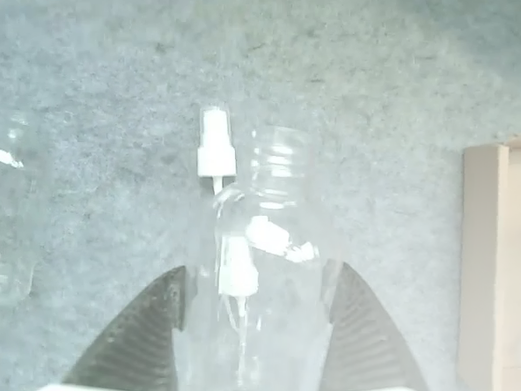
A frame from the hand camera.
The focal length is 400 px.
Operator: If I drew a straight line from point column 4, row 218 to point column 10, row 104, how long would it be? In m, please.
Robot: 0.071
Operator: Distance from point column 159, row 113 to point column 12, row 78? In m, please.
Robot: 0.090
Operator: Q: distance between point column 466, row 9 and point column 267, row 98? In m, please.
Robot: 0.131
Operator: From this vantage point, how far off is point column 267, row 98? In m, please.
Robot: 0.245
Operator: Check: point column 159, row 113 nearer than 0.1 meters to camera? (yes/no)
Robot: no
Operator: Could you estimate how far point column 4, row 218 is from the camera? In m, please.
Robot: 0.253
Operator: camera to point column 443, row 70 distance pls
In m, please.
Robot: 0.242
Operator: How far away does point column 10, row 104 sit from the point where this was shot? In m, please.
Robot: 0.247
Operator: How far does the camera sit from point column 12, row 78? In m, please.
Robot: 0.246
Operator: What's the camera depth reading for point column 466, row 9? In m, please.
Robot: 0.239
